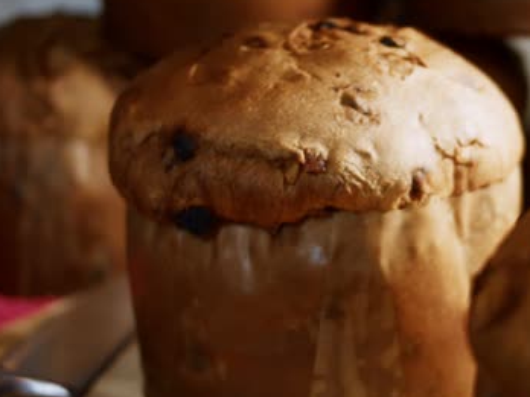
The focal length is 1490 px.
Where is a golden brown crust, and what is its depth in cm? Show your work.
Pixel: (309, 127)
Endpoints: (111, 139), (514, 114)
Span in pixels = √((514 - 111)² + (139 - 114)²) = 404 px
Physical span ≈ 18.3 cm
Distance = focal length · physical span / span in pixels = 1490 · 18.3 / 404 = 67.5 cm
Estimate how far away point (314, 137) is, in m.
0.660
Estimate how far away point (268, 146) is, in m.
0.659
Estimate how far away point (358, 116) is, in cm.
66.6
